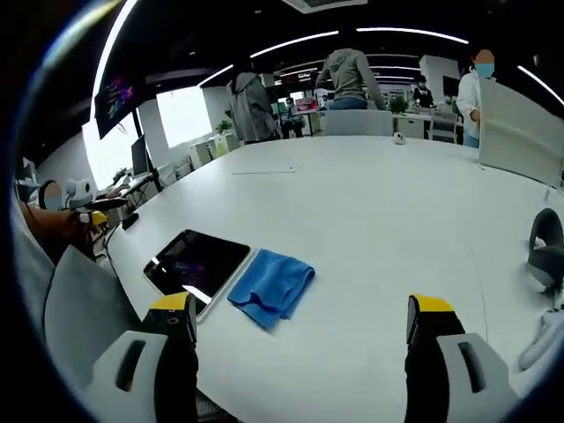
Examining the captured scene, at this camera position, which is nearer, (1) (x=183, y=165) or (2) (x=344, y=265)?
(2) (x=344, y=265)

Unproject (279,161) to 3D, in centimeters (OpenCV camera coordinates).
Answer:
(-4.7, -21.2, 72.3)

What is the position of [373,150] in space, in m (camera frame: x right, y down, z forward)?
(0.335, -0.264, 0.678)

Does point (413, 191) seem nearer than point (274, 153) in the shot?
Yes

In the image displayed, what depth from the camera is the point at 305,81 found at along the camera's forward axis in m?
2.433

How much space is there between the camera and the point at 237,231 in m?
0.366

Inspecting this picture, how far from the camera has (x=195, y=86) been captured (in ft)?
13.028

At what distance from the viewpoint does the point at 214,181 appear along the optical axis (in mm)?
689

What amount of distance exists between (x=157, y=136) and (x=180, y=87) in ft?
5.303

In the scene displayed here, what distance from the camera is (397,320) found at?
0.160 m

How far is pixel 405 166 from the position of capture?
19.50 inches

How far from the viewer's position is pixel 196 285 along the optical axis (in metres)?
0.253

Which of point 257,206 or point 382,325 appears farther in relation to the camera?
point 257,206

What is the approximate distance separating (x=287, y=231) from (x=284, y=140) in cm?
95.9

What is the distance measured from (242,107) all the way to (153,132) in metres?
3.819

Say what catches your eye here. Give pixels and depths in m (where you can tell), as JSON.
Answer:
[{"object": "cloth", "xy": [272, 285], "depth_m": 0.228}, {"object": "mirror", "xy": [198, 263]}]

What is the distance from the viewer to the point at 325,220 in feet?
1.129

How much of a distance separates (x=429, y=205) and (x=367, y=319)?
28.6 cm
